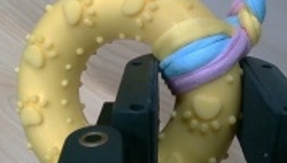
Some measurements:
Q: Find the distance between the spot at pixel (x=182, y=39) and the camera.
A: around 94 mm
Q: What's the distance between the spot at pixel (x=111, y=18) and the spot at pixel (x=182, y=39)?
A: around 21 mm
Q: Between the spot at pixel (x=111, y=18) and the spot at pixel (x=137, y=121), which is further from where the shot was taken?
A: the spot at pixel (x=111, y=18)
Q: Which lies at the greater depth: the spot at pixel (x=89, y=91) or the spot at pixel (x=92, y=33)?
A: the spot at pixel (x=89, y=91)
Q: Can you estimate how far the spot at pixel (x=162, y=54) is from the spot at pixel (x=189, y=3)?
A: around 16 mm
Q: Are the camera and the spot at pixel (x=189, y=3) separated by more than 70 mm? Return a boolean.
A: true
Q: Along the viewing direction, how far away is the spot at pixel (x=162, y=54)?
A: around 98 mm
